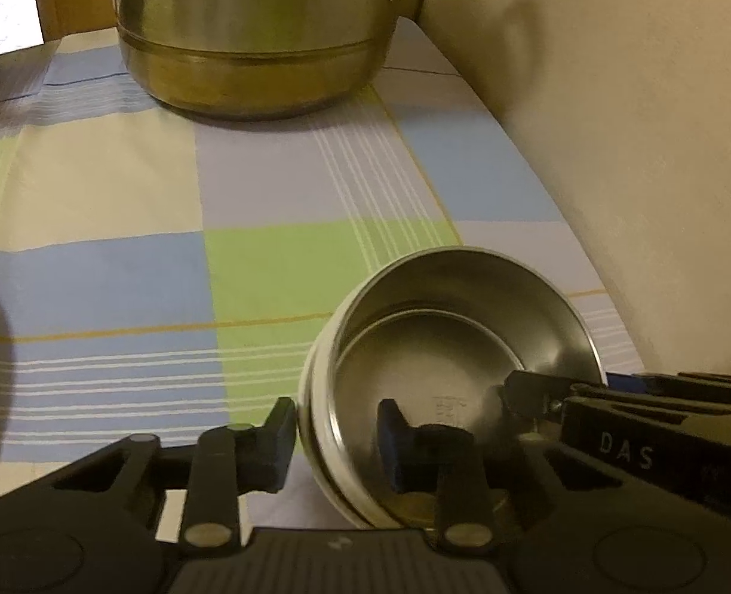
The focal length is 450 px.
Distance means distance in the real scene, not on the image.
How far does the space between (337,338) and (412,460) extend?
5.5 centimetres

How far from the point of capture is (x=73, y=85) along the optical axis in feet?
1.087

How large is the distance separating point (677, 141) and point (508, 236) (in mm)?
152

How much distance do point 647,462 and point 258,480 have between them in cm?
9.9

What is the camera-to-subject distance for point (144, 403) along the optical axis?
0.206 meters

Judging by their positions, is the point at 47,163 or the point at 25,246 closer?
the point at 25,246

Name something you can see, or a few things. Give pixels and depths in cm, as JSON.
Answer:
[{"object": "steel bowl", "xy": [461, 363], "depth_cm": 19.4}, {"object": "checked tabletop", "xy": [112, 232], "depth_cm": 25.6}, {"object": "tiered steamer pot", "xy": [261, 23], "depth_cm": 25.3}, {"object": "cream bowl", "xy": [312, 423], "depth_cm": 14.0}, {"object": "wall", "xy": [679, 131], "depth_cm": 23.7}]

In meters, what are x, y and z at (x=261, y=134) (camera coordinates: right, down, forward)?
(-0.082, -0.129, 0.330)

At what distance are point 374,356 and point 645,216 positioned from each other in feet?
0.801

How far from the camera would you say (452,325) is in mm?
195

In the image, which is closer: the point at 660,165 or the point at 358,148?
the point at 660,165

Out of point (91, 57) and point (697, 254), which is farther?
point (91, 57)

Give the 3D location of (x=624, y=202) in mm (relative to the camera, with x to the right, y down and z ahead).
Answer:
(204, -73, 300)

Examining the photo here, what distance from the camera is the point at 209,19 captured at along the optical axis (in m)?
0.246

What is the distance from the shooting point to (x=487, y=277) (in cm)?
17.9

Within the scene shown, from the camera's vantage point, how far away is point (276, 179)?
0.308 metres

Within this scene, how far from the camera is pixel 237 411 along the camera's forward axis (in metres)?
0.216

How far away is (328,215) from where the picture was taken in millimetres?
298
